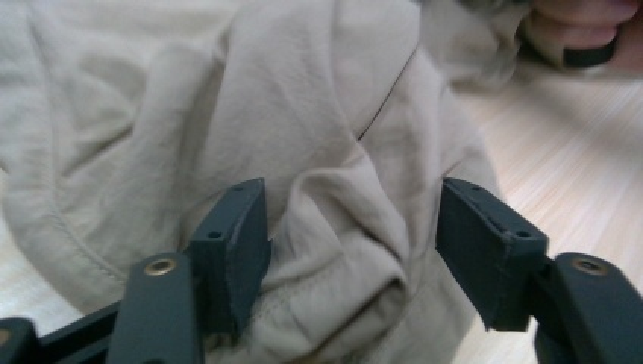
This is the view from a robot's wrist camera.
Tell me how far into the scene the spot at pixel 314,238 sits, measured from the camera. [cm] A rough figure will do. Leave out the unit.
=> 9
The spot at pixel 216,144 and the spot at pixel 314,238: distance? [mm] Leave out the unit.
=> 42
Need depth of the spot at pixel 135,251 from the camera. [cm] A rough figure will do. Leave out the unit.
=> 8
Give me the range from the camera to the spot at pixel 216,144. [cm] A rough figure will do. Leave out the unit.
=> 10
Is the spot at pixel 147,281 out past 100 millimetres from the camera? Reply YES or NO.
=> NO.
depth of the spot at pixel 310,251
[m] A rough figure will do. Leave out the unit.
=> 0.09
